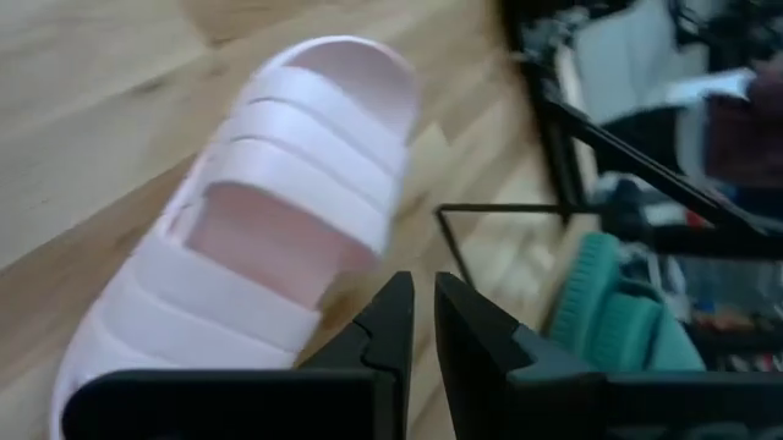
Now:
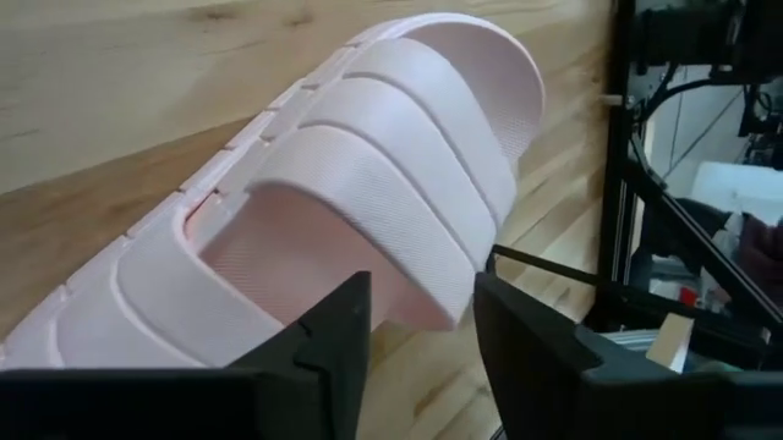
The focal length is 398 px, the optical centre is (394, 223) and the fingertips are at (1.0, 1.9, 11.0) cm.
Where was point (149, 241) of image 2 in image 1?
[148, 248]
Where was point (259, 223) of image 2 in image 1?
[219, 215]
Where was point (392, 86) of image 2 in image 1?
[279, 102]
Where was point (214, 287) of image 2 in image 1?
[202, 265]
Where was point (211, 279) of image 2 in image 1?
[197, 259]
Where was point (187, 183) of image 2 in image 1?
[165, 209]
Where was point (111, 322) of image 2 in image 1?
[138, 305]
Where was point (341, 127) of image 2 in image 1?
[254, 138]
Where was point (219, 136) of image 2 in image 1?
[179, 171]
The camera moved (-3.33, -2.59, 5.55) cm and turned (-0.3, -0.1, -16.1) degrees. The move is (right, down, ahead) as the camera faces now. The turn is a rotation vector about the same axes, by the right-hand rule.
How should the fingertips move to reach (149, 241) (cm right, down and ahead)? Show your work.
Match in image 1: (148, 248)
Lens distortion: small
With the camera's turn undone = (148, 248) rotated by (0.3, 0.1, 16.1) degrees = (152, 177)
Shift in y = 177 - 241 = -64 px
Pixels from centre = 177 - 223 = -46 px
Depth = (focal length · move down - pixels from centre · move ahead) / shift = (398 · (-2.59) - (-46) · 5.55) / (-64) = (-1030.82 - (-255.3)) / (-64) = -775.52 / (-64) = 12.1 cm
Right of the camera = (x - centre x) · depth / focal length = (149 - 394) · 12.1 / 398 = -7.4 cm
Down from the camera = (y - centre y) · depth / focal length = (241 - 223) · 12.1 / 398 = 0.5 cm
Offset = (right, down, depth) - fingertips = (-7.4, 0.5, 12.1) - (1.0, 1.9, 11.0) = (-8.4, -1.4, 1.1) cm
Would closing now pinch that exact spot? no
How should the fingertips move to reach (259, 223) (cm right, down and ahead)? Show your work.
Match in image 1: (219, 215)
Lens distortion: small
With the camera's turn undone = (219, 215) rotated by (0.3, 0.1, 16.1) degrees = (229, 165)
Shift in y = 165 - 223 = -58 px
Pixels from centre = 165 - 223 = -58 px
Depth = (focal length · move down - pixels from centre · move ahead) / shift = (398 · (-2.59) - (-58) · 5.55) / (-58) = (-1030.82 - (-321.9)) / (-58) = -708.92 / (-58) = 12.2 cm
Right of the camera = (x - centre x) · depth / focal length = (259 - 394) · 12.2 / 398 = -4.1 cm
Down from the camera = (y - centre y) · depth / focal length = (223 - 223) · 12.2 / 398 = 0.0 cm
Offset = (right, down, depth) - fingertips = (-4.1, 0.0, 12.2) - (1.0, 1.9, 11.0) = (-5.1, -1.9, 1.2) cm
Would closing now pinch that exact spot? no
